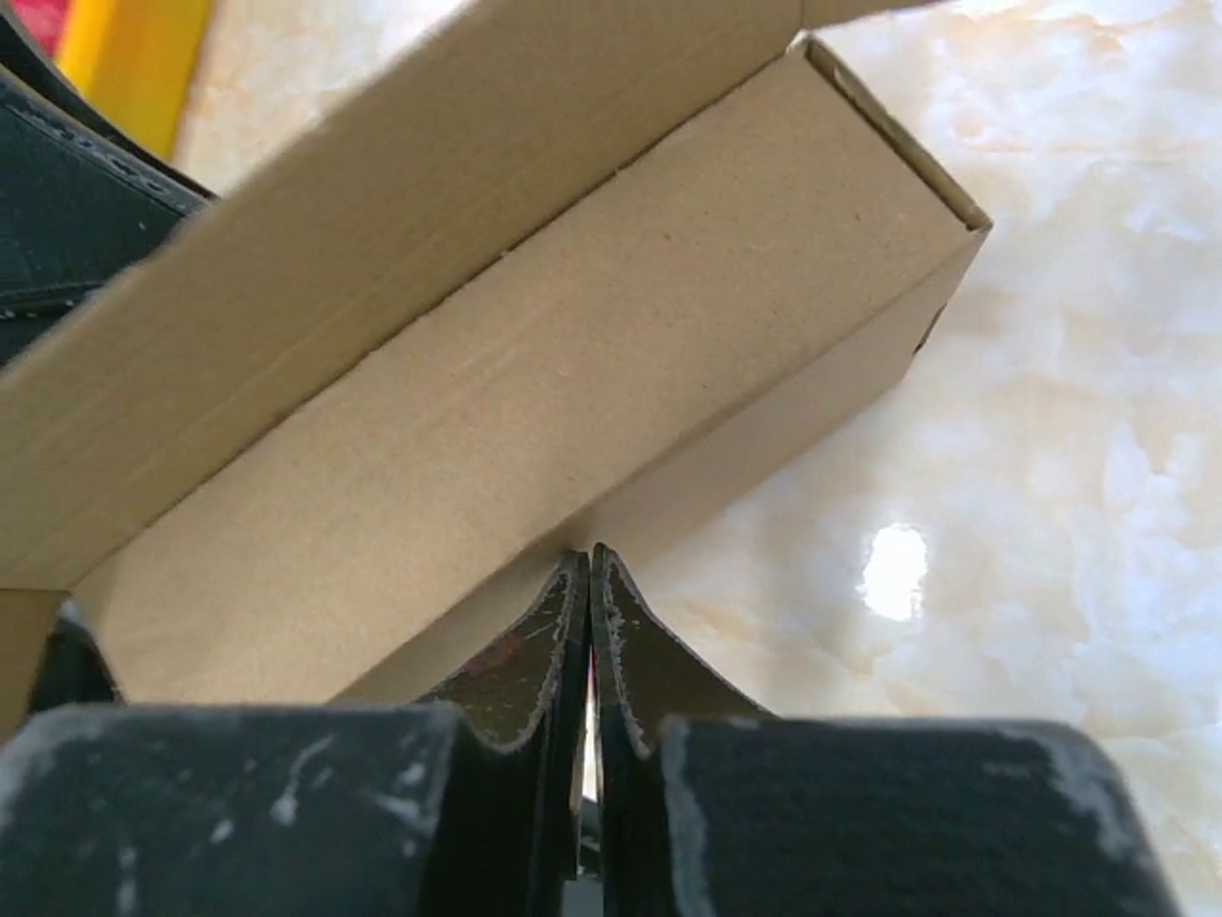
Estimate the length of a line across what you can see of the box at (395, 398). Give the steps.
Actual span ≈ 17.8 cm
Edge pixels: (88, 616), (850, 77)
Span in the image = √((850 - 88)² + (616 - 77)²) = 933 px
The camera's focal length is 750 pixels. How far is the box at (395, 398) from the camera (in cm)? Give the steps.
Distance from the camera = focal length · actual span / span in the image = 750 · 17.8 / 933 = 14.3 cm
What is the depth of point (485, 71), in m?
0.103
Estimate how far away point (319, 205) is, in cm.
10.6
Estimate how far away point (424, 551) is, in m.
0.136
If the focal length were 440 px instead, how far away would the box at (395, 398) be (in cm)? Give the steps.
Distance from the camera = focal length · actual span / span in the image = 440 · 17.8 / 933 = 8.4 cm
